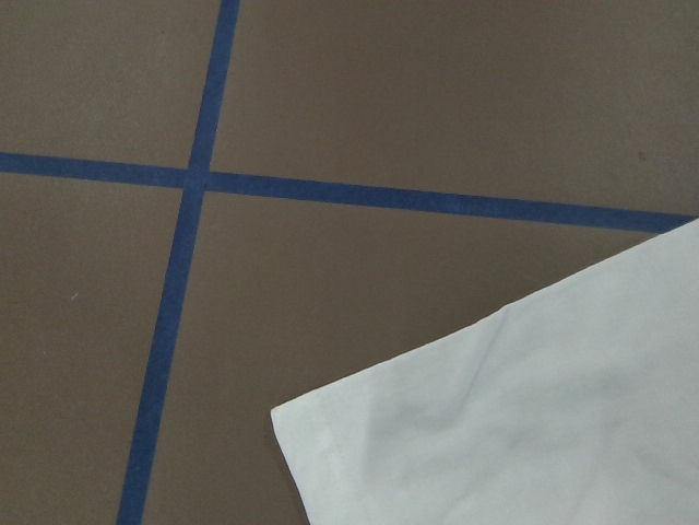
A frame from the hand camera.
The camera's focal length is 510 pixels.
Q1. In the actual world, the surface at x=134, y=107 is how far from the surface at x=666, y=475?
A. 18.5 cm B. 27.6 cm C. 41.2 cm D. 12.4 cm
A1. B. 27.6 cm

Q2. I'm wondering how far the surface at x=121, y=480 is from the surface at x=312, y=42.
A. 10.8 cm B. 5.5 cm C. 21.2 cm D. 2.8 cm
A2. C. 21.2 cm

Q3. Depth reading at the surface at x=342, y=264?
A. 21.9 cm B. 13.8 cm C. 34.9 cm
A3. A. 21.9 cm

Q4. How far from the camera would you say the surface at x=121, y=480 is?
A. 9.7 cm B. 19.7 cm C. 40.0 cm
A4. B. 19.7 cm

Q5. Ranking the surface at x=688, y=430 and the surface at x=193, y=73 by distance from the camera, which comes out farther?
A. the surface at x=688, y=430 B. the surface at x=193, y=73
A5. B. the surface at x=193, y=73

Q6. Is it the surface at x=666, y=475 or the surface at x=312, y=42 that's closer to the camera?
A. the surface at x=312, y=42 B. the surface at x=666, y=475
A6. B. the surface at x=666, y=475

